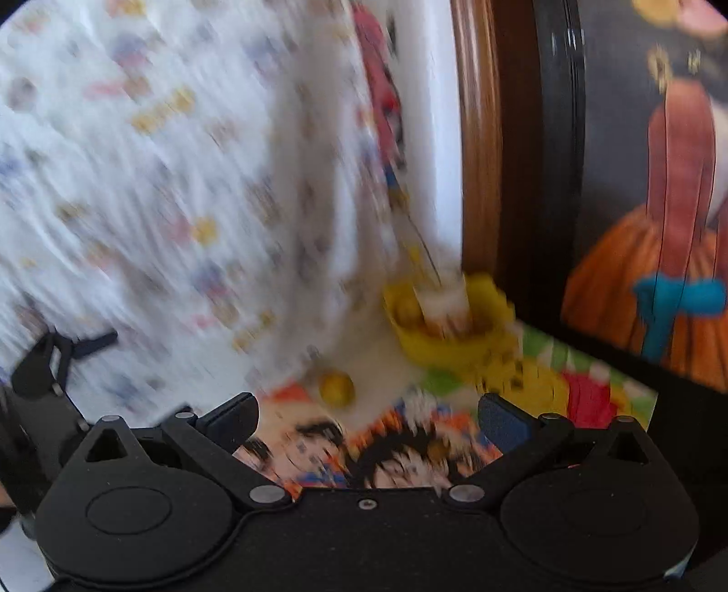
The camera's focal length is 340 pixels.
### Please compute the straight-line distance between the loose yellow fruit @ x=337, y=387 and the point at x=416, y=195.
36.2 centimetres.

### How far is it from the point at x=252, y=124 over to the point at x=151, y=314?
23.5 centimetres.

### Length of the straight line joining the point at x=317, y=266 and the yellow bowl @ x=440, y=352?
22.3 centimetres.

### what is distance of the loose yellow fruit @ x=337, y=387 to the camera
49.8 centimetres.

### Depth reading at the yellow bowl @ x=440, y=352?
50.8 centimetres.

